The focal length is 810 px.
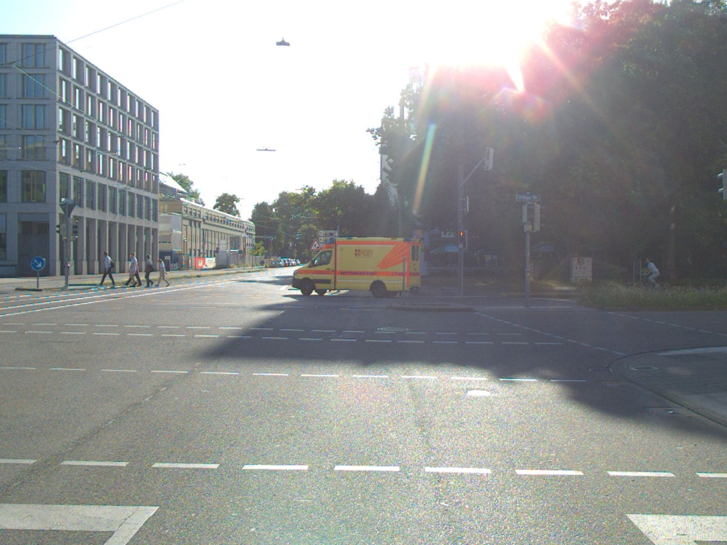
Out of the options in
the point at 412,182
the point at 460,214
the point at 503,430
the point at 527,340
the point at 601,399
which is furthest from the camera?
the point at 412,182

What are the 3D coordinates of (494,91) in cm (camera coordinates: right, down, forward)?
(721, -946, 4392)

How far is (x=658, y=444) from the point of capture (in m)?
7.16

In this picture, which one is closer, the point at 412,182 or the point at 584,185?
the point at 584,185

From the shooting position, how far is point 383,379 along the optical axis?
36.3 ft

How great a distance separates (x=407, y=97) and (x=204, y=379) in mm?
42551

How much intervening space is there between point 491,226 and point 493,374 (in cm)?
3570

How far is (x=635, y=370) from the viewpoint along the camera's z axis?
12.1 meters

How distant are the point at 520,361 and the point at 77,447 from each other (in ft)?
26.8

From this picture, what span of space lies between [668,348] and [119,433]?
11192 mm

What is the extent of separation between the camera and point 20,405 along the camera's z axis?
341 inches

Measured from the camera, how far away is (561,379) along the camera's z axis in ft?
37.3

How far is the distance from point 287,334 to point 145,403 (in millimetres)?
8491

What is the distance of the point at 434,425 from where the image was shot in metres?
7.99

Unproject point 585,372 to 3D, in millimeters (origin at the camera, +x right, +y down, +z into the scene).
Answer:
(3329, 1433, 12005)

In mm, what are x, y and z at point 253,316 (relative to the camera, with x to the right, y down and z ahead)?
(-2921, 1122, 21697)

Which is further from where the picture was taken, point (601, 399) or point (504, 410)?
point (601, 399)

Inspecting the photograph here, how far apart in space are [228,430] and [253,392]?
2.25m

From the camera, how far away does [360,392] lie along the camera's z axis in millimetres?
9849

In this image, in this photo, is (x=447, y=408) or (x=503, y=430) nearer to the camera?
(x=503, y=430)

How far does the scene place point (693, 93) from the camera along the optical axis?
40.7m

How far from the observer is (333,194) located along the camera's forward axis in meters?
78.6

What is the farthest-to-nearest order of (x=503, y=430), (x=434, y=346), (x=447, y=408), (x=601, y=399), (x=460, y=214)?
(x=460, y=214), (x=434, y=346), (x=601, y=399), (x=447, y=408), (x=503, y=430)
